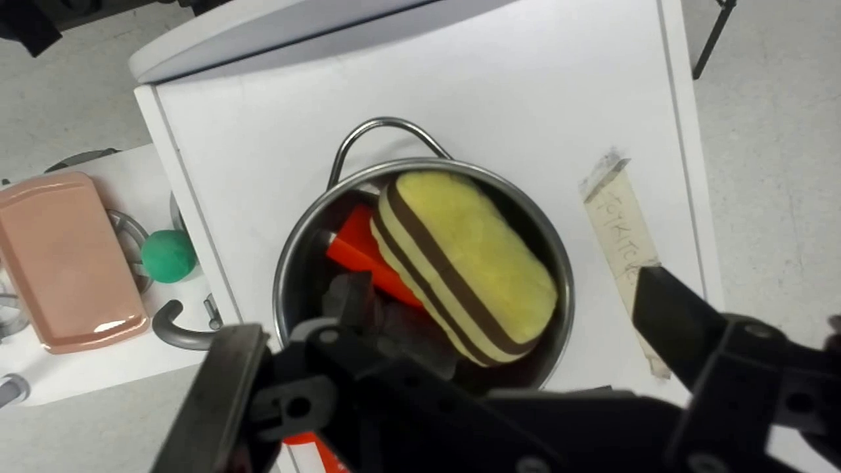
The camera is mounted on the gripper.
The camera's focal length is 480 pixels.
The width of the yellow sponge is 0.048 m.
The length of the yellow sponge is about 0.084 m.
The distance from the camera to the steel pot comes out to 0.216 m.
